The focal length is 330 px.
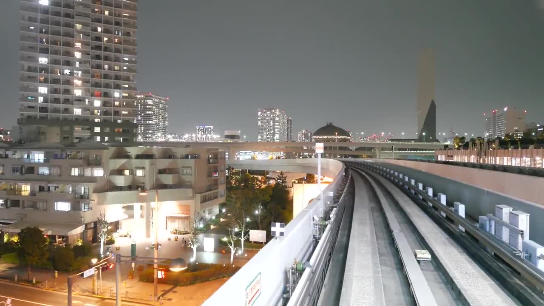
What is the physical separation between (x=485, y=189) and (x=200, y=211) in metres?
41.2

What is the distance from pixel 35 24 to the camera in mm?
66000

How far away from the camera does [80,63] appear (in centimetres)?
6969

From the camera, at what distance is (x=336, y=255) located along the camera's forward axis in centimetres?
825

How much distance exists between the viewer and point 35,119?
6788 cm

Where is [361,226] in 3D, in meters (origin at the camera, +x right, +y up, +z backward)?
(2.99, -2.45, -11.10)

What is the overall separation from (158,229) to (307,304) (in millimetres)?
42737

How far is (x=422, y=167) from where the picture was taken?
99.8 feet

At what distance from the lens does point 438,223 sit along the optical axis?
38.0 feet

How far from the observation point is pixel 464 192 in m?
11.5

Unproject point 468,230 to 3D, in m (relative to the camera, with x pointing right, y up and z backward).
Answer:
(4.98, -1.95, -8.45)

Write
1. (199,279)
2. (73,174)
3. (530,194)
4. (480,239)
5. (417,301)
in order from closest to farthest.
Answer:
(417,301), (480,239), (530,194), (199,279), (73,174)

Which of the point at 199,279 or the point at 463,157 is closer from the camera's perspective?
the point at 199,279

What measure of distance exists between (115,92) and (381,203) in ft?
237

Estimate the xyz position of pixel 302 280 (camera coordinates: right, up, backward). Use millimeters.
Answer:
(435, -1827, -4781)

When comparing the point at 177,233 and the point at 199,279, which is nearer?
the point at 199,279

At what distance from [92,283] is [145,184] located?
18805 mm

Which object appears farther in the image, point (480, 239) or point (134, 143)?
point (134, 143)

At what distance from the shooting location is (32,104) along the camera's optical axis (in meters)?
67.7

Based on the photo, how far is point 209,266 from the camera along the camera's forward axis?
3091 cm

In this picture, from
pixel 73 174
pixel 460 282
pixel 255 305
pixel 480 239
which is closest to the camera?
pixel 255 305

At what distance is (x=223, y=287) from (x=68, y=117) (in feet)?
264

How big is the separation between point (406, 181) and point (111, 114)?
69.1 metres
